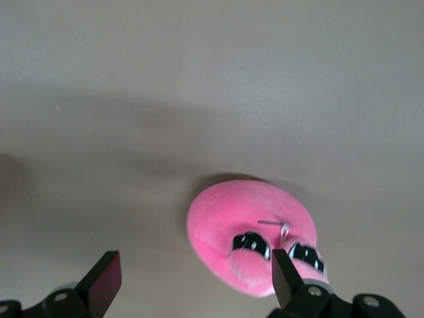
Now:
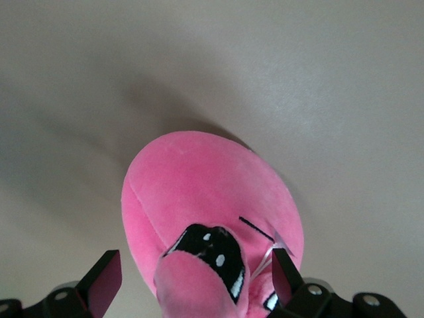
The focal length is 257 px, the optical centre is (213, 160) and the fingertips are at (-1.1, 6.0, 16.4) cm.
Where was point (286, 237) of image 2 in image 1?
[290, 219]
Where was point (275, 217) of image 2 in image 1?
[278, 211]
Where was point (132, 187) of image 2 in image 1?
[195, 235]
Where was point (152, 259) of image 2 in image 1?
[225, 265]
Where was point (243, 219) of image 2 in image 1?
[260, 221]
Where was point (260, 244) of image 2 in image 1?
[275, 230]
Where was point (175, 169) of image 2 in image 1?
[213, 214]
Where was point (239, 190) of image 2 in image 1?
[250, 207]
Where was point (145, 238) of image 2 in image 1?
[217, 257]
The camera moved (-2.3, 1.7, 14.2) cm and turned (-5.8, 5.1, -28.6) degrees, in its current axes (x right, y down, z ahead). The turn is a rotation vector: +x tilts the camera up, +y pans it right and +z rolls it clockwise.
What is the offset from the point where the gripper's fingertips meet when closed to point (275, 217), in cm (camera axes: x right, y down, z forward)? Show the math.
In image 1: (278, 211)
Lens distortion: small
With the camera's turn undone = (278, 211) rotated by (5.8, -5.1, 28.6) degrees = (229, 203)
Parallax in x = 229 - 275 = -46 px
Pixels from centre = 229 - 213 = 16 px
Depth = (focal length * move right - pixels from centre * move ahead) / parallax = (257 * (-2.3) - 16 * 14.2) / (-46) = (-591.1 - 227.2) / (-46) = -818.3 / (-46) = 17.8 cm
Right of the camera = (x - centre x) * depth / focal length = (275 - 213) * 17.8 / 257 = 4.3 cm
Down from the camera = (y - centre y) * depth / focal length = (217 - 160) * 17.8 / 257 = 3.9 cm
From the fingertips = (right, down, depth) - fingertips = (4.3, 3.9, 17.8) - (-1.1, 6.0, 16.4) = (5.4, -2.1, 1.4) cm
Is that point where the fingertips would close? no
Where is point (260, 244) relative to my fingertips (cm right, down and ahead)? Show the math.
In image 1: (275, 230)
Lens distortion: small
With the camera's turn undone = (275, 230) rotated by (5.8, -5.1, 28.6) degrees = (218, 218)
Parallax in x = 218 - 260 = -42 px
Pixels from centre = 218 - 213 = 5 px
Depth = (focal length * move right - pixels from centre * move ahead) / parallax = (257 * (-2.3) - 5 * 14.2) / (-42) = (-591.1 - 71) / (-42) = -662.1 / (-42) = 15.8 cm
Right of the camera = (x - centre x) * depth / focal length = (260 - 213) * 15.8 / 257 = 2.9 cm
Down from the camera = (y - centre y) * depth / focal length = (244 - 160) * 15.8 / 257 = 5.2 cm
From the fingertips = (right, down, depth) - fingertips = (2.9, 5.2, 15.8) - (-1.1, 6.0, 16.4) = (4.0, -0.8, -0.6) cm
Is that point where the fingertips would close? maybe
